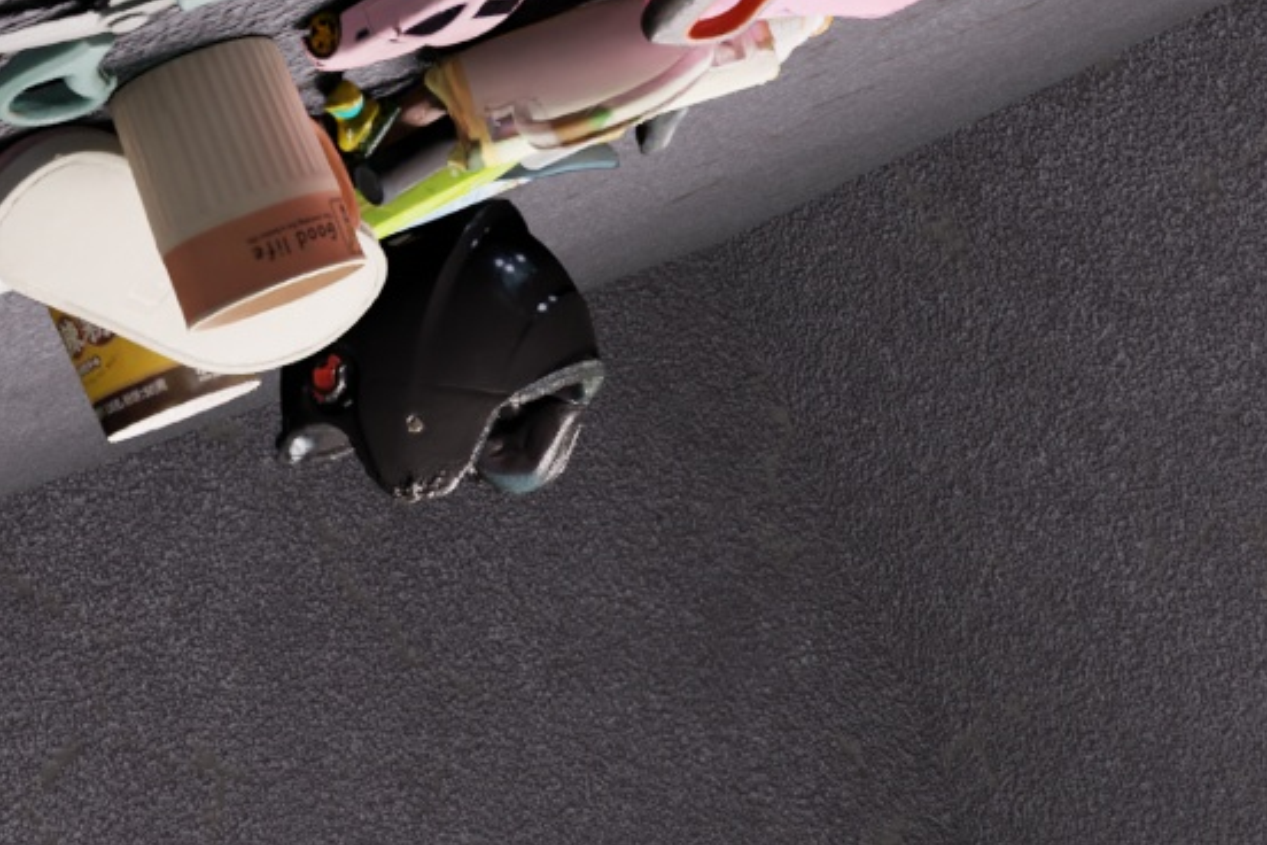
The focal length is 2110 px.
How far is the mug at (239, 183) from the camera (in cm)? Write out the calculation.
Edges: (191, 51), (286, 304)
Real span ≈ 11.7 cm
Span in pixels = sqrt((286 - 191)^2 + (304 - 51)^2) = 270 px
Distance = focal length * real span / span in pixels = 2110 * 11.7 / 270 = 91.4 cm
